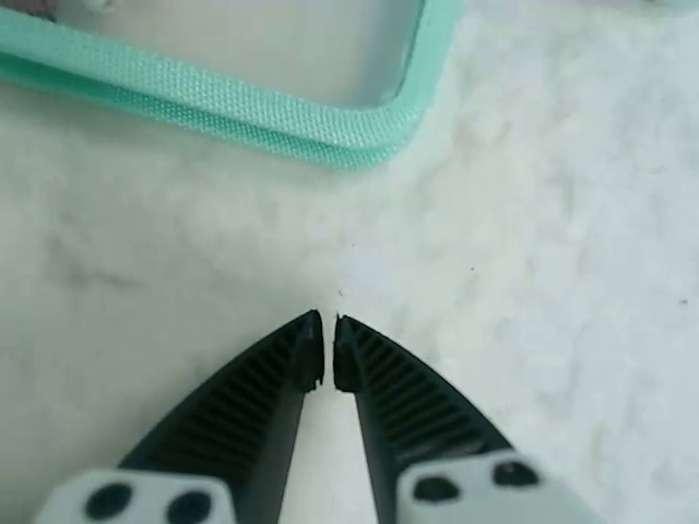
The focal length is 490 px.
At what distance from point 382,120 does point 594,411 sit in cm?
12.4

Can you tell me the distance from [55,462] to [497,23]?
208 millimetres

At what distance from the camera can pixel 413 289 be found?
168mm

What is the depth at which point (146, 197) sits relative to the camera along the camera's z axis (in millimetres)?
159

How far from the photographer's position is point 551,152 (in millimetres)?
179

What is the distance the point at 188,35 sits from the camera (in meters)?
0.165

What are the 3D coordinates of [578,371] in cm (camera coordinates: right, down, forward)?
(7.7, 3.9, 17.4)

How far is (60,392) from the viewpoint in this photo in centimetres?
15.1

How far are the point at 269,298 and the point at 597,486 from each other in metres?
0.131

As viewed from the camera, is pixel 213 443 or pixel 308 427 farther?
pixel 308 427

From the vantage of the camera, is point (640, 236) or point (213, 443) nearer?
point (213, 443)

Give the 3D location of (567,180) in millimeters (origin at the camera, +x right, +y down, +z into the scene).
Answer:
(75, -30, 179)

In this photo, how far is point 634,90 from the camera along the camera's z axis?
0.606ft

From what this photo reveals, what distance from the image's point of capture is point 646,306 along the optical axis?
0.179 meters

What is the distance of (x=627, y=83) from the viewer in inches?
7.27

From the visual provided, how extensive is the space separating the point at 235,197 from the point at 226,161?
0.040ft

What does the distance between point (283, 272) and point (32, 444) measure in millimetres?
92

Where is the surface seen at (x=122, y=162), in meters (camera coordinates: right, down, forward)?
(-0.076, -0.032, 0.159)

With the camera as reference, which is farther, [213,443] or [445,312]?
[445,312]

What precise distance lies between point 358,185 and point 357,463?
0.092m

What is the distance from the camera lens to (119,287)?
15.6 centimetres
